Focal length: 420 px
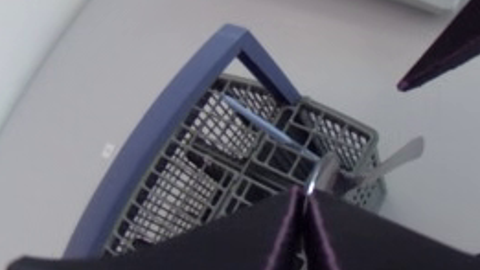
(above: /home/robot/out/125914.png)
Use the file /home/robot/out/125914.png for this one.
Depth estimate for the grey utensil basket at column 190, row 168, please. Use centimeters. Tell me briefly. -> Estimated at 30.7 centimetres.
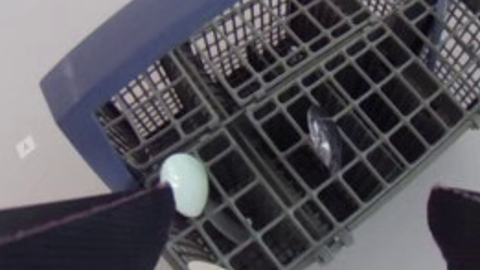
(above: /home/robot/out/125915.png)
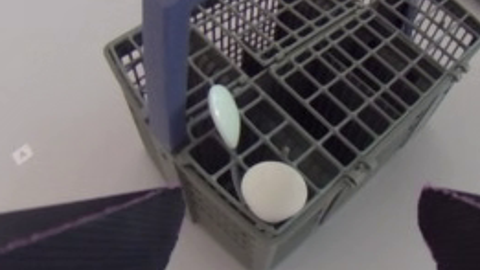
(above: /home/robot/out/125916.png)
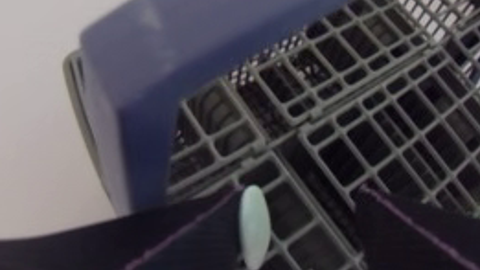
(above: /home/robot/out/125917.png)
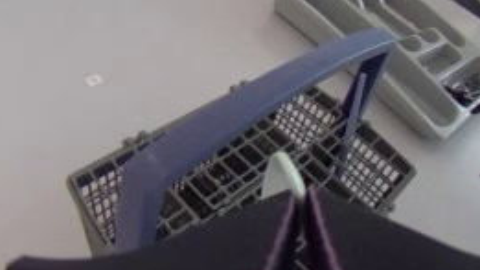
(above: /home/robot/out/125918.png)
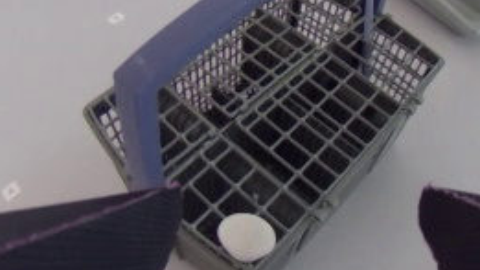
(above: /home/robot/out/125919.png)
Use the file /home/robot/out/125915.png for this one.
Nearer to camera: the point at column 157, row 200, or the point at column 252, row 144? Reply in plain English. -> The point at column 157, row 200, by the look of it.
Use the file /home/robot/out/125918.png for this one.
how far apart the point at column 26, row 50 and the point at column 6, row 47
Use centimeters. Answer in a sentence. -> I get 3.2 centimetres.
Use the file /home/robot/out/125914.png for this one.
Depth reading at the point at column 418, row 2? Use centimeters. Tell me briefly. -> 39.1 centimetres from the camera.
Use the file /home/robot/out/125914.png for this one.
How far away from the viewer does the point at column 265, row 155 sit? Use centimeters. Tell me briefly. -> 28.6 centimetres, roughly.
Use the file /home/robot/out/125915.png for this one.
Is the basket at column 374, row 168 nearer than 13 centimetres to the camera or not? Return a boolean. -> False
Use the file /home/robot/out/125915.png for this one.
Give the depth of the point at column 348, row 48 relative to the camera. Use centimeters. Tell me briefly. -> Close to 20.3 centimetres.
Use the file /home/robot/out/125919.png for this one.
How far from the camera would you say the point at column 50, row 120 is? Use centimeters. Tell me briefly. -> Roughly 39.0 centimetres from the viewpoint.
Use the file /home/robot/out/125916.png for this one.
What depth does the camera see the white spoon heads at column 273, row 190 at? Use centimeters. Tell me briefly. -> 16.8 centimetres or so.
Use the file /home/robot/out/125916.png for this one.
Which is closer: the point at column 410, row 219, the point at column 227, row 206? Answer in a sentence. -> The point at column 227, row 206 is in front.
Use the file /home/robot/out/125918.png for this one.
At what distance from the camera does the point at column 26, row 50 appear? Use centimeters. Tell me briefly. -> Somewhere near 47.7 centimetres.
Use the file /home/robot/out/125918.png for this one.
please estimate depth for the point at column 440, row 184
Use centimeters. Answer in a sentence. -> I'd say 47.0 centimetres.
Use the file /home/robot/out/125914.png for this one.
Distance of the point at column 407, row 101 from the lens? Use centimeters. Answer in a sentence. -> The point at column 407, row 101 sits about 38.4 centimetres away.
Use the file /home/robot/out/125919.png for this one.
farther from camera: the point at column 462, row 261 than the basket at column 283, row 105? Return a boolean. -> False
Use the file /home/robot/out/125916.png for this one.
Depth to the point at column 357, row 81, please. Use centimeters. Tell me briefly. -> About 23.1 centimetres.
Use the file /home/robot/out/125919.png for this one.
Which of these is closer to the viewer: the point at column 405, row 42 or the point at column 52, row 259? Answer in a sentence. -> I'd say the point at column 52, row 259.
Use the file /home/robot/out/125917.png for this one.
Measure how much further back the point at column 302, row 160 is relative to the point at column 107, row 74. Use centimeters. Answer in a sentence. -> It's 9.2 centimetres deeper.
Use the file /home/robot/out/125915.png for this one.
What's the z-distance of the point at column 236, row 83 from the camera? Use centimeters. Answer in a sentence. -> It's roughly 20.6 centimetres from the lens.
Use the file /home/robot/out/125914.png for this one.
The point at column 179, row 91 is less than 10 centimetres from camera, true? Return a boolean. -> False
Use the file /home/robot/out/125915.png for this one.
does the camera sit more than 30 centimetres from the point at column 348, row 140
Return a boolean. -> False
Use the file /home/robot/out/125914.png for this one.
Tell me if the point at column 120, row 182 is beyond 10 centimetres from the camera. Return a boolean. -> True
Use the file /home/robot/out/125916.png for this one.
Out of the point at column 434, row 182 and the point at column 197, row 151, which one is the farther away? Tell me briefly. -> Looks like the point at column 434, row 182.
